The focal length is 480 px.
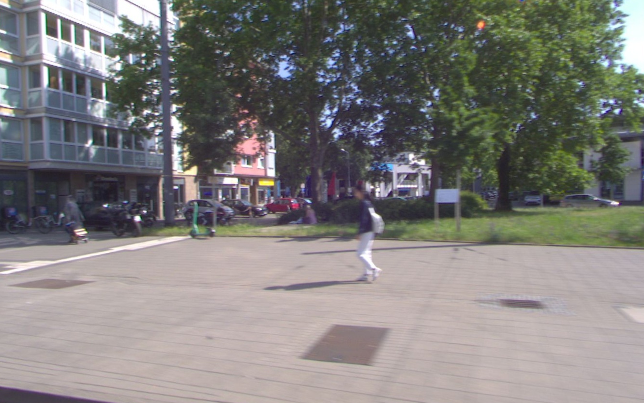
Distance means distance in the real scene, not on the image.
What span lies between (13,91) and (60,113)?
2.42 metres

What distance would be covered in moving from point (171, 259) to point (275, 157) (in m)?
51.2

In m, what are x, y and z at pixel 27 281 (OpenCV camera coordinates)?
(-5.54, 1.44, 8.77)

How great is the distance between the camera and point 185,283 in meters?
8.52

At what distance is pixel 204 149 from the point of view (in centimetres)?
1794

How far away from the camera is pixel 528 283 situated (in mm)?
7986

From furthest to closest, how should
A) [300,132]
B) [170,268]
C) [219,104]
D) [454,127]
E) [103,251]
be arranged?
[300,132], [219,104], [454,127], [103,251], [170,268]

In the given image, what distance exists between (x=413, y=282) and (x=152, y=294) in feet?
14.1

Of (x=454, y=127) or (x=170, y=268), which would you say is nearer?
(x=170, y=268)

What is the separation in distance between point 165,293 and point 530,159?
33.5 meters

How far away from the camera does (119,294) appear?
7.29 m

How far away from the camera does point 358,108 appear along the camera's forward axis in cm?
2818

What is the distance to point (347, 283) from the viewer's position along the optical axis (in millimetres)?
8179

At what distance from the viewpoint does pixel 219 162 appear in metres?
17.9

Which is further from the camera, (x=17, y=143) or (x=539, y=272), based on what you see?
(x=17, y=143)

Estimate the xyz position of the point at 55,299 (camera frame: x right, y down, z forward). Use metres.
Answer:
(-3.97, 1.40, 6.96)

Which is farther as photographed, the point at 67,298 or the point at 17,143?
the point at 17,143

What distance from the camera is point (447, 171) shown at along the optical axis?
37.4 m

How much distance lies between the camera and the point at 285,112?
76.0 ft

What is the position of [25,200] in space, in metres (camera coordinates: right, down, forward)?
(-16.05, -0.07, 25.30)

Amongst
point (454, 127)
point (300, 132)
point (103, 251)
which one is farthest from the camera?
point (300, 132)

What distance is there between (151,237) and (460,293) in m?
11.8

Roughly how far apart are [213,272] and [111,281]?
189cm
